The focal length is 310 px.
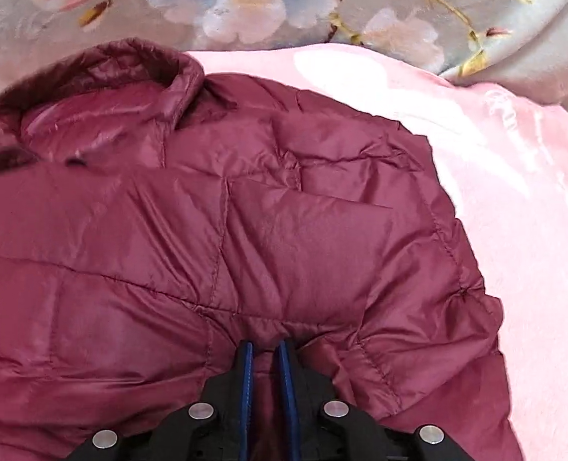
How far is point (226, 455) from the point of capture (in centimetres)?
5.6

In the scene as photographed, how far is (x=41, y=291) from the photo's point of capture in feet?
0.332

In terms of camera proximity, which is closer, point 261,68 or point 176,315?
point 176,315

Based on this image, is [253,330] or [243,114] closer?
[253,330]

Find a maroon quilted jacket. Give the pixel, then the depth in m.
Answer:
(110, 264), 0.113 m

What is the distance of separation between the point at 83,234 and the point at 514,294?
0.760ft

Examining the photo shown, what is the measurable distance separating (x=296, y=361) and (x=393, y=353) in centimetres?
3.8

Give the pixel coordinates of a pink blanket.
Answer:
(536, 238)

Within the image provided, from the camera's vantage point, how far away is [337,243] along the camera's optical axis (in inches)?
4.78

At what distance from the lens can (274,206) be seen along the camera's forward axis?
0.421ft

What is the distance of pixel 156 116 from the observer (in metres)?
0.173

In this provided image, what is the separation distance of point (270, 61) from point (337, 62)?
78 mm

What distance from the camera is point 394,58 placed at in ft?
1.210

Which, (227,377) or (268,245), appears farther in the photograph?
(268,245)

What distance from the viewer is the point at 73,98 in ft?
0.750

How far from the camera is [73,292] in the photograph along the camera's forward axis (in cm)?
10.4

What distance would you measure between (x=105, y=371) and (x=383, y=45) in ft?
1.483

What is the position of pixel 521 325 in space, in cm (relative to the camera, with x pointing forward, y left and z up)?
(13.1, -13.6, -4.7)

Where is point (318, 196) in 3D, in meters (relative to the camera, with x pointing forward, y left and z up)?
(0.132, -0.015, 0.014)
